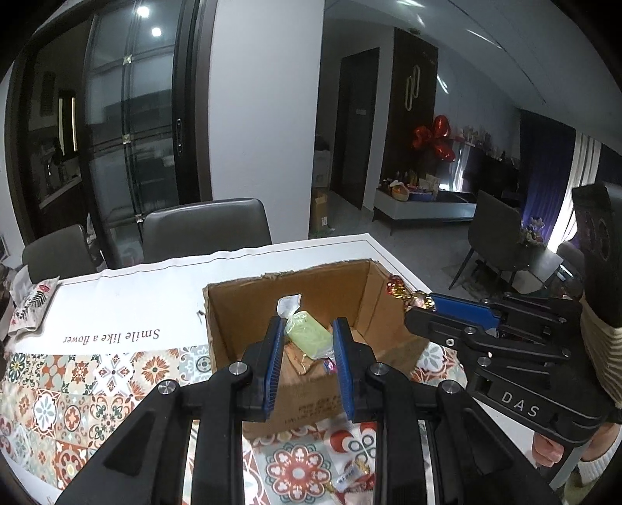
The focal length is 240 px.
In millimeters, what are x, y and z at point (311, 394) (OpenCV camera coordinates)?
(3, 117, 194)

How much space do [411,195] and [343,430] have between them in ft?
7.853

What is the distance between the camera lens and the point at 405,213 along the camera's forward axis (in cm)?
231.0

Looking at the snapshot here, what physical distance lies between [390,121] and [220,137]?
1.841 metres

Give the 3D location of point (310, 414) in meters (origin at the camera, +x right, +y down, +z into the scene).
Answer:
(0.002, 0.172, 0.235)

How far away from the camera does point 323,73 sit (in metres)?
2.811

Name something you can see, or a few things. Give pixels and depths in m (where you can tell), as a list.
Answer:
- pale green wrapped candy [306,337]
- snack bag [31,307]
- open cardboard box [249,311]: 0.307 m

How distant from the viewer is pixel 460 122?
2.252 m

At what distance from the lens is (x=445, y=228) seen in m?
2.736

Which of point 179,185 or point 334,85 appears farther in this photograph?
point 334,85

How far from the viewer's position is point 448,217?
2.572 meters

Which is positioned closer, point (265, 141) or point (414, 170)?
point (265, 141)

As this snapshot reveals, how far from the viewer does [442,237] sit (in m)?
2.486

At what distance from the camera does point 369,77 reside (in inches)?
83.88

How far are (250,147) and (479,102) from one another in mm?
3319

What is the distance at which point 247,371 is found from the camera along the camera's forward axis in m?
0.080

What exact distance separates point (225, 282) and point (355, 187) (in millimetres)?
3043

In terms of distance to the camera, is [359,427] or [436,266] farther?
[436,266]
